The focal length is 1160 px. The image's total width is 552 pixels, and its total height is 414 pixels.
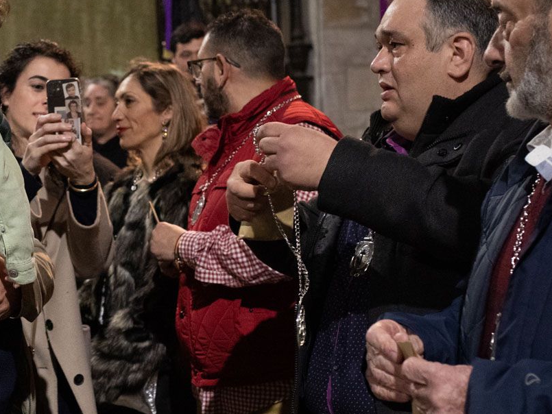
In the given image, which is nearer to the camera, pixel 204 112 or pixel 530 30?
pixel 530 30

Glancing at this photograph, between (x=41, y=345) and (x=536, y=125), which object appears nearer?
(x=536, y=125)

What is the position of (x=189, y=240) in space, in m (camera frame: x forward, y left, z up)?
(3.40, 0.25, -0.10)

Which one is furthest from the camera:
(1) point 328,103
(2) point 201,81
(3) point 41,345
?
(1) point 328,103

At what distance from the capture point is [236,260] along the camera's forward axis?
324 centimetres

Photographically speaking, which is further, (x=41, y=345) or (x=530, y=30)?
(x=41, y=345)

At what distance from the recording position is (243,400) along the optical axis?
11.1 feet

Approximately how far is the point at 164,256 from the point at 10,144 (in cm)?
99

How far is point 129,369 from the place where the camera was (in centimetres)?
377

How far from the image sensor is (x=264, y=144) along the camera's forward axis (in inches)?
89.0

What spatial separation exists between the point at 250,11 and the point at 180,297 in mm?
946

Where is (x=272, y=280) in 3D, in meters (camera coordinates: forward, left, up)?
(3.23, 0.01, -0.21)

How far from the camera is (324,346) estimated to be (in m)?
2.59

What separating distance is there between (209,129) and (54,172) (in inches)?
26.5

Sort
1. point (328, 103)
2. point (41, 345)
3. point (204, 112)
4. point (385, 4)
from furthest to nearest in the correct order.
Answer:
1. point (328, 103)
2. point (385, 4)
3. point (204, 112)
4. point (41, 345)

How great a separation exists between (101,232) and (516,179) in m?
1.60

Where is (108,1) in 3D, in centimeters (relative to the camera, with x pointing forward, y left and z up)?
(994, 144, 177)

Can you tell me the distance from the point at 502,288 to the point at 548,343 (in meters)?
0.19

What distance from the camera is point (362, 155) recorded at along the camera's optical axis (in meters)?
2.17

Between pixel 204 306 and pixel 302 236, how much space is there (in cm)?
84

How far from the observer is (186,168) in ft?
13.2

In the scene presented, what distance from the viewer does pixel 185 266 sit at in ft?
11.3

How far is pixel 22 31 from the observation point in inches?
384
